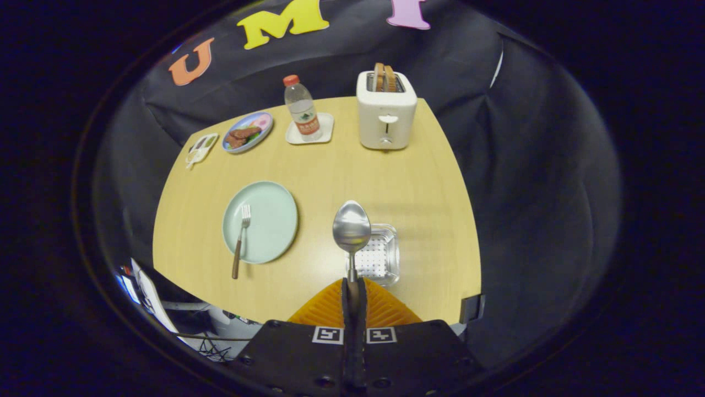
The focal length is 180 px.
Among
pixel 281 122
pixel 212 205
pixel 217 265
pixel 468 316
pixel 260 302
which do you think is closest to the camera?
pixel 468 316

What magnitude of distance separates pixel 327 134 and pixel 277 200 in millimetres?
254

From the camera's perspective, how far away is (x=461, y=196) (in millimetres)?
373

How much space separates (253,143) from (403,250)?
53.2 cm

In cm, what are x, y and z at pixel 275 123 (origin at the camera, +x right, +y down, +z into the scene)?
(-28.8, -31.4, 51.7)

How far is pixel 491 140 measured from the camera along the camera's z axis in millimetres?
550

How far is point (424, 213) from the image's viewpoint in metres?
0.358

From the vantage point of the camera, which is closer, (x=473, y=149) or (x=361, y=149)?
(x=361, y=149)

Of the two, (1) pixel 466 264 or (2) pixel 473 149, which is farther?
(2) pixel 473 149

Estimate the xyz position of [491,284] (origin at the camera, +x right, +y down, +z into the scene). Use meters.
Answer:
(0.438, 0.309, 0.386)

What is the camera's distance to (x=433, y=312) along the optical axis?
0.834 ft

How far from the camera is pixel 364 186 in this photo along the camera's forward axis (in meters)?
0.396

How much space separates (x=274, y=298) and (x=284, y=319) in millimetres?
59

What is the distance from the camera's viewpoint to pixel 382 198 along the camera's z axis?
38.0 centimetres

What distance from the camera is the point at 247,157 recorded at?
0.457 metres

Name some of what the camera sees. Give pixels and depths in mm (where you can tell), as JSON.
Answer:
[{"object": "spoon", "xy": [351, 229]}, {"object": "blue-rimmed plate", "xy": [248, 132], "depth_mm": 462}, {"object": "table", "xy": [385, 182], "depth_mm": 398}, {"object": "water bottle", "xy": [302, 114]}, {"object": "small white square tray", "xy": [325, 132], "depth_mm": 470}, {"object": "small white dish", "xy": [200, 148]}]

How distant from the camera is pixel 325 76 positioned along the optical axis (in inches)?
20.58

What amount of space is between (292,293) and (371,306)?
0.278 meters
